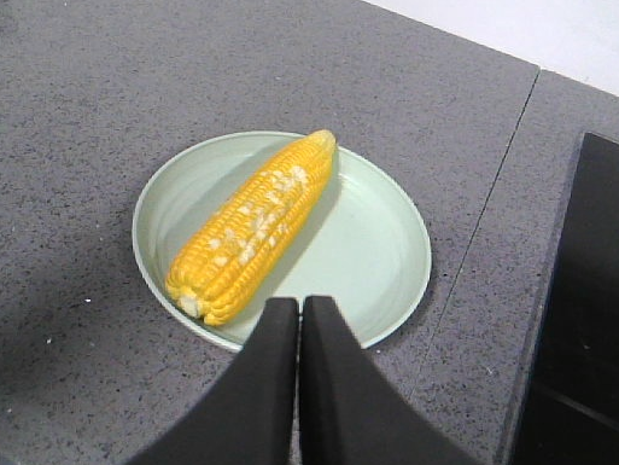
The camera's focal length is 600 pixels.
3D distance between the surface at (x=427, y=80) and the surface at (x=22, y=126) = 38.2 cm.
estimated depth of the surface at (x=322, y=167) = 42.0 cm.
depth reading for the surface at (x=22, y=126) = 45.8 cm.
